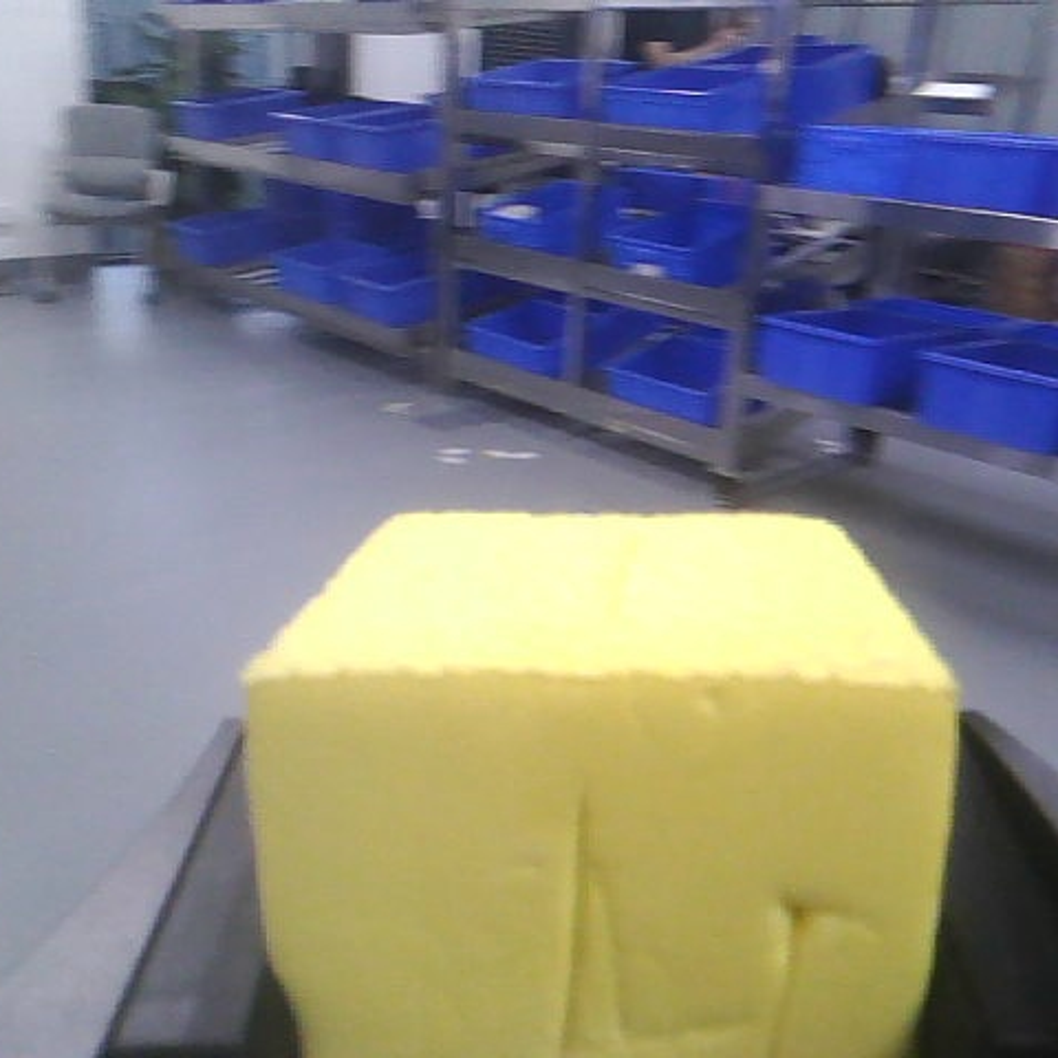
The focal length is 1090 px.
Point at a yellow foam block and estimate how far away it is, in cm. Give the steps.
Location: (602, 774)
Edges: (247, 784), (953, 784)
Apparent size = 953 - 247 = 706 px
True size ≈ 5.4 cm
Distance = focal length × true size / apparent size = 1090 × 5.4 / 706 = 8.3 cm
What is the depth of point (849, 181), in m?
2.51
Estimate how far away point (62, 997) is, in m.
0.08
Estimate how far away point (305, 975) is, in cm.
8.7
